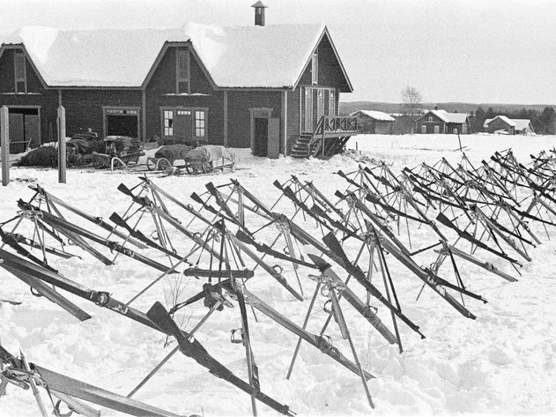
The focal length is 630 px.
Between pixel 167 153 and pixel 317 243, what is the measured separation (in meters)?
15.6

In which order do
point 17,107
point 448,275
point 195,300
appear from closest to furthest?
point 195,300
point 448,275
point 17,107

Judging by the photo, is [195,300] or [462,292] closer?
[195,300]

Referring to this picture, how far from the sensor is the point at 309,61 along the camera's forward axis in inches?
1068

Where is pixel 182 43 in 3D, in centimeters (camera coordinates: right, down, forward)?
(-389, -673, 2597)

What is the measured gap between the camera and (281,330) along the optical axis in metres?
6.16

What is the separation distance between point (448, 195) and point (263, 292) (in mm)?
6827

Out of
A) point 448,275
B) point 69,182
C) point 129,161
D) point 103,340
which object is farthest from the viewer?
point 129,161

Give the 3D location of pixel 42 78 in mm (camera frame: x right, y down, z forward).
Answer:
(-9873, -5474, 26744)

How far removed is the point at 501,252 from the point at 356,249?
2215 millimetres

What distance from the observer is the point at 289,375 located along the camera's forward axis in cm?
517

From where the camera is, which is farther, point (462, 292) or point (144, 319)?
point (462, 292)

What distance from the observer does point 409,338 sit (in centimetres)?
611

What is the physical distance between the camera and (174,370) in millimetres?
5292

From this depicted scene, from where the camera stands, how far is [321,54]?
94.5 feet

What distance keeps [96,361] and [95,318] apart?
92 cm

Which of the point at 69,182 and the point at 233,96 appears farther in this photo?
the point at 233,96

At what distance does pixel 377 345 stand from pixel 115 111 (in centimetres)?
2325

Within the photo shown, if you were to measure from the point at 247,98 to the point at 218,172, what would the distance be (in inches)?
242

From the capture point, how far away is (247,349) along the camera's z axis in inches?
168

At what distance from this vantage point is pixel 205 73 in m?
25.7

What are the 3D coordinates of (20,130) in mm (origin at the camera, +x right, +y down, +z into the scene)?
(-11209, -3379, 27775)

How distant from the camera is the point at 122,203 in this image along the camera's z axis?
12968mm
